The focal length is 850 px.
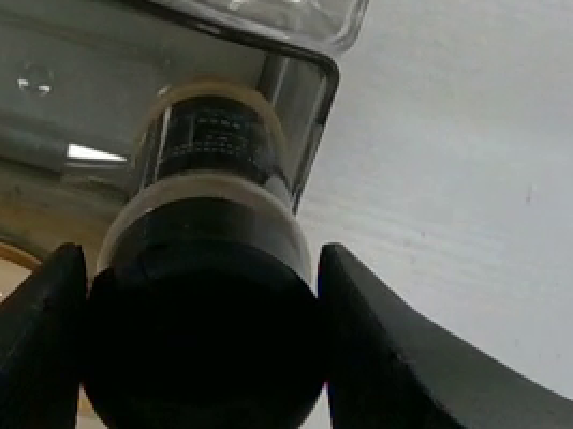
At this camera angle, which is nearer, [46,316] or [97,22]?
[46,316]

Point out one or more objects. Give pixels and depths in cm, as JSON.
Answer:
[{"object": "black-capped jar", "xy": [202, 361], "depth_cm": 13.3}]

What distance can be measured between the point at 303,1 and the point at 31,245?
0.337 feet

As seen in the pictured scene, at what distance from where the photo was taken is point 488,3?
0.874ft

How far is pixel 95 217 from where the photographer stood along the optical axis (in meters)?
0.265

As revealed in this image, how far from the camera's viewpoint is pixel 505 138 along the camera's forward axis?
0.928 ft

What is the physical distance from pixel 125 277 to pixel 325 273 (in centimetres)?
3.3

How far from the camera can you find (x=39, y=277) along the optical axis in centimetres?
12.5

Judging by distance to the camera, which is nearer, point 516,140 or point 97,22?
point 97,22

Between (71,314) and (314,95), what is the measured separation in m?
0.099

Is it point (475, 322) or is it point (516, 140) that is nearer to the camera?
point (516, 140)

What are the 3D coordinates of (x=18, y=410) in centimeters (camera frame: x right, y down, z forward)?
(-3.0, 2.2, 9.4)

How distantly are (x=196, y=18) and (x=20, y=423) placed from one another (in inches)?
4.92

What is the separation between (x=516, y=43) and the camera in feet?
0.892

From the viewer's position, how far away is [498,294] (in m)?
0.302

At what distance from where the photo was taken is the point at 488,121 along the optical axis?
0.280m

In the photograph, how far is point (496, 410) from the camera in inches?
3.16

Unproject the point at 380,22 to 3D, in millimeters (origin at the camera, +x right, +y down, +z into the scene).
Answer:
(30, -61, 265)
